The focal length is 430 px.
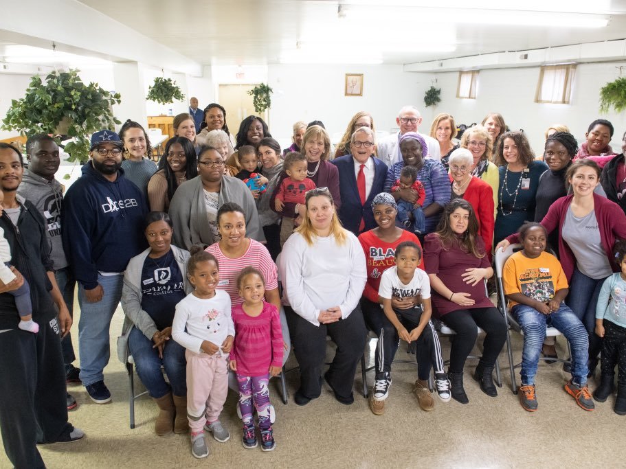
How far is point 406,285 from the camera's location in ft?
9.63

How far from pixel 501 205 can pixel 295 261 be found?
6.50 ft

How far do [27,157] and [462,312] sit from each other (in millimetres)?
3085

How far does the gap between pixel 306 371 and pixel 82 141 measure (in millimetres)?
2296

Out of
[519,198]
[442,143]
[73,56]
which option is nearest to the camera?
[519,198]

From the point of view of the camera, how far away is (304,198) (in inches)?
126

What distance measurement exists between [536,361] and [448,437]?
0.87 m

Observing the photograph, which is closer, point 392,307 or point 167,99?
point 392,307

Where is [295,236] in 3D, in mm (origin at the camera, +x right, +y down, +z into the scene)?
(-115, 14, 2916)

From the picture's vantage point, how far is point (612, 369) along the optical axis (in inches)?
119

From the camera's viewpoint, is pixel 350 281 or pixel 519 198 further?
pixel 519 198

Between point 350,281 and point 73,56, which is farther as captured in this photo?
point 73,56

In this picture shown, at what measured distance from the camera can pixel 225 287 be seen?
2.71 m

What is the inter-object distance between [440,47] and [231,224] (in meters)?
7.94

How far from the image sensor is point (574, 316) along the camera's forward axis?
3.09 metres

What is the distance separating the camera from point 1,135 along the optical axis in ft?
42.0

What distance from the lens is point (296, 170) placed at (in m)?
3.30

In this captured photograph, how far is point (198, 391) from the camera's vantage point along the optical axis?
249 cm

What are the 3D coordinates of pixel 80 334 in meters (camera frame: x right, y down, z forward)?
(-1.50, 0.64, 2.82)

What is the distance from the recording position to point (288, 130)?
53.5 feet

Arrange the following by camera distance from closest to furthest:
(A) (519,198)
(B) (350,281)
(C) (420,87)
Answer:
(B) (350,281) < (A) (519,198) < (C) (420,87)

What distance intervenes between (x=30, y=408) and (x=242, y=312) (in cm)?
115

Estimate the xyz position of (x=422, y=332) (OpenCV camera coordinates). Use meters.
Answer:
(0.75, 0.66, 2.92)
